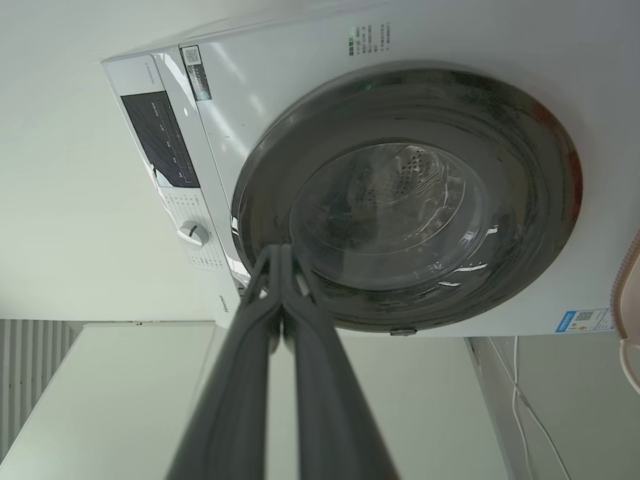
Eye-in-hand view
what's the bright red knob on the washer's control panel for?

The knob is silver/white, not red; its function isn't clear.

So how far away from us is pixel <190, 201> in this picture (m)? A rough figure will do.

0.53

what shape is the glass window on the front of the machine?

Round

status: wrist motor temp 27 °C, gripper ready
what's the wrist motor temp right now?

The wrist motor is at 27 °C.

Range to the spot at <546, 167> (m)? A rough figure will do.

0.42

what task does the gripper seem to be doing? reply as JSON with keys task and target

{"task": "possibly reaching toward the machine to operate it or open its door", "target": "front-loading washing machine"}

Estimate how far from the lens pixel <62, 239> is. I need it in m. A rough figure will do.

1.34

